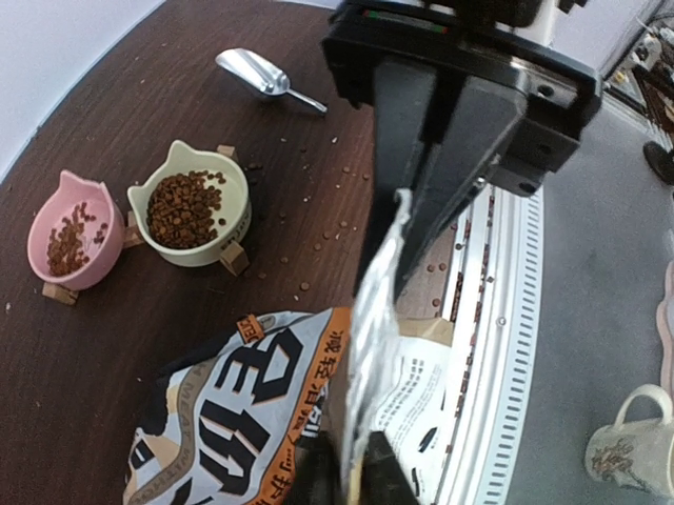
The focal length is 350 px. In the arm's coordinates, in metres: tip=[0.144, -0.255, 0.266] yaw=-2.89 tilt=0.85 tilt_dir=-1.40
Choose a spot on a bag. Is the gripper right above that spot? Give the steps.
Bag: pixel (242, 421)
Spot straight below the gripper: (349, 446)
Offset right in the picture ≈ -0.042 m
Offset up in the picture ≈ 0.004 m
Picture right, in the arm's axes = (cos(yaw), sin(yaw)) = (cos(-2.89), sin(-2.89)) = (-0.969, -0.249)
Picture up, in the arm's axes = (-sin(yaw), cos(yaw)) = (0.249, -0.969)
Move = offset right * picture right + offset up * picture up = -0.042 * (-0.969, -0.249) + 0.004 * (0.249, -0.969) = (0.042, 0.007) m
Goal = tip + move = (0.144, -0.255) + (0.042, 0.007) = (0.186, -0.248) m
Distance to move = sqrt(0.042^2 + 0.007^2) = 0.043 m
Lined up (within 0.02 m)? 0.043 >= 0.02, so no
